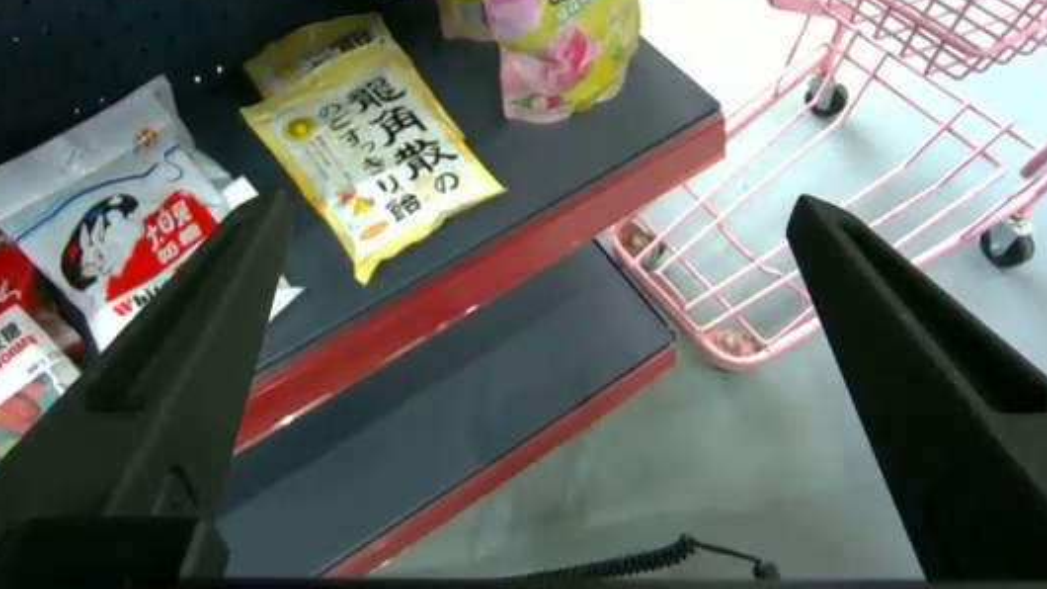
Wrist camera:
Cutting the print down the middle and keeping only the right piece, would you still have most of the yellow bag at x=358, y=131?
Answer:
no
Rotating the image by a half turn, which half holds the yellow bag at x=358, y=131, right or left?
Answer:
right
